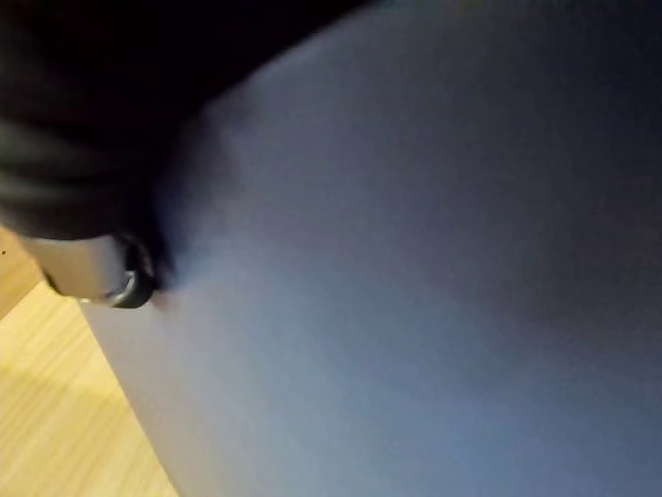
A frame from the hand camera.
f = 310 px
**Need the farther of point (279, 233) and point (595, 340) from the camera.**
point (279, 233)

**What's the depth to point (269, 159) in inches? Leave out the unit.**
3.0

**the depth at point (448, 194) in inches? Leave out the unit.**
2.5

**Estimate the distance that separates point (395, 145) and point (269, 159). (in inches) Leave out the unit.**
1.2

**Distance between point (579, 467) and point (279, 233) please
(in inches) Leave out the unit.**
3.5

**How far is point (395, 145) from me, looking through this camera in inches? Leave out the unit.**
2.5

